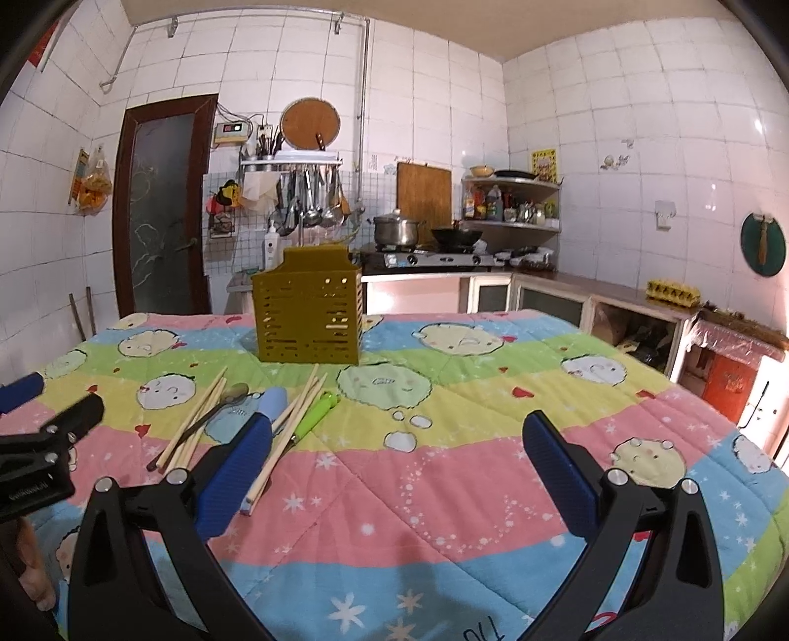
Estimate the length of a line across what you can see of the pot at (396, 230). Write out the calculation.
Real size ~ 23.4 cm
Opposite edges: (373, 232), (417, 228)
Size in pixels = sqrt((417 - 373)**2 + (232 - 228)**2) = 44 px
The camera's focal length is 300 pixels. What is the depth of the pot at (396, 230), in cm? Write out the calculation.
Distance from the camera = focal length * real size / size in pixels = 300 * 23.4 / 44 = 159.5 cm
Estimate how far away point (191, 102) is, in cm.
113.5
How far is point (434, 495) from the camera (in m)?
0.194
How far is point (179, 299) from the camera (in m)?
1.468
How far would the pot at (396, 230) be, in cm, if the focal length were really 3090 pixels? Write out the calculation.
Distance from the camera = focal length * real size / size in pixels = 3090 * 23.4 / 44 = 1643.3 cm
